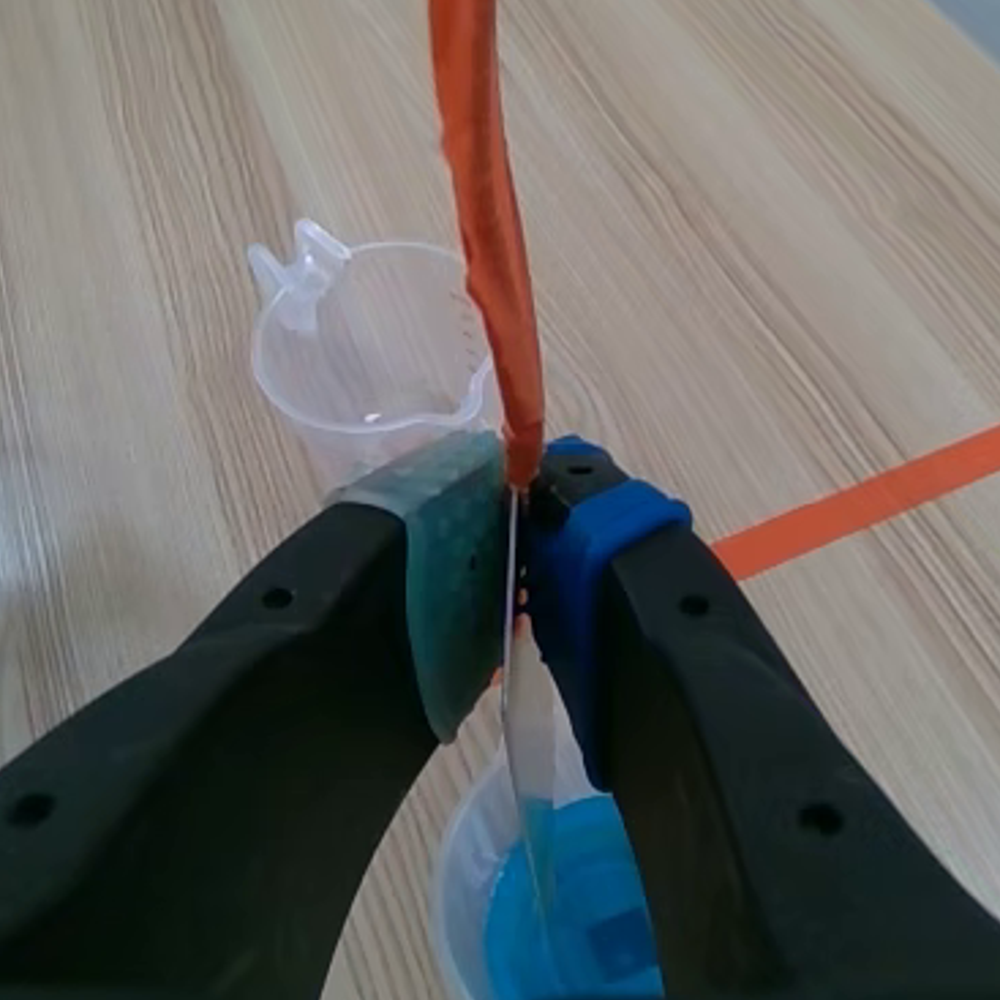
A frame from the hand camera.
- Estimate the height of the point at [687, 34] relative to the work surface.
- About 0.0 cm.
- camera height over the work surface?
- About 38.4 cm.
